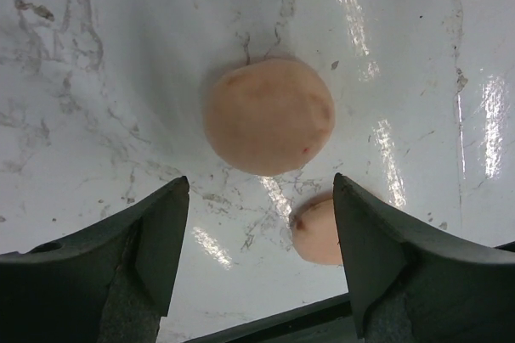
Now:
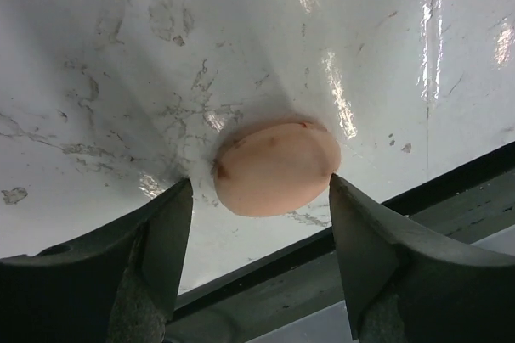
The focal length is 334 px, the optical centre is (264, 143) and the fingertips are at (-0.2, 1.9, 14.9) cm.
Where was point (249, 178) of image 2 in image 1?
[319, 232]
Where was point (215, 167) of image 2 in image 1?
[294, 221]
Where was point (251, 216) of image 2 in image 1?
[315, 262]
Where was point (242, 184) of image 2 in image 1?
[314, 236]
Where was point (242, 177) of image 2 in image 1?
[314, 230]
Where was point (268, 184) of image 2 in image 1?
[332, 239]
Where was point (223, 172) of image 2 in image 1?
[302, 225]
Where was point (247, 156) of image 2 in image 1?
[320, 217]
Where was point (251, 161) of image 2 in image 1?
[323, 221]
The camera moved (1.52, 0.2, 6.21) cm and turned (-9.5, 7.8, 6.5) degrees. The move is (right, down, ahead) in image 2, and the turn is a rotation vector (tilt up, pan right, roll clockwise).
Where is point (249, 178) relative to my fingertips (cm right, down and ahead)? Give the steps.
Match in image 1: (319, 232)
Lens distortion: small
Without the rotation = (319, 232) rotated by (9.5, -7.8, -6.5) degrees = (278, 170)
Disparity in x = 278 − 249 = 29 px
Pixels from centre = 278 − 264 = 14 px
Depth = (focal length × move right − pixels from centre × move ahead) ÷ disparity = (334 × 1.52 − 14 × 6.21) ÷ 29 = (507.68 − 86.94) ÷ 29 = 420.74 ÷ 29 = 14.5 cm
Right of the camera = (x − centre x) × depth ÷ focal length = (249 − 264) × 14.5 ÷ 334 = -0.7 cm
Down from the camera = (y − centre y) × depth ÷ focal length = (178 − 143) × 14.5 ÷ 334 = 1.5 cm
Offset = (right, down, depth) − fingertips = (-0.7, 1.5, 14.5) − (-0.2, 1.9, 14.9) = (-0.5, -0.4, -0.4) cm
Is that point where the fingertips would close? yes
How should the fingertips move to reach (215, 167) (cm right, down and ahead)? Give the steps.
Match in image 1: (294, 221)
Lens distortion: small
Without the rotation = (294, 221) rotated by (9.5, -7.8, -6.5) degrees = (254, 163)
Disparity in x = 254 − 215 = 39 px
Pixels from centre = 254 − 264 = -10 px
Depth = (focal length × move right − pixels from centre × move ahead) ÷ disparity = (334 × 1.52 − (-10) × 6.21) ÷ 39 = (507.68 − (-62.1)) ÷ 39 = 569.78 ÷ 39 = 14.6 cm
Right of the camera = (x − centre x) × depth ÷ focal length = (215 − 264) × 14.6 ÷ 334 = -2.1 cm
Down from the camera = (y − centre y) × depth ÷ focal length = (167 − 143) × 14.6 ÷ 334 = 1.0 cm
Offset = (right, down, depth) − fingertips = (-2.1, 1.0, 14.6) − (-0.2, 1.9, 14.9) = (-1.9, -0.9, -0.3) cm
Is that point where the fingertips would close? yes
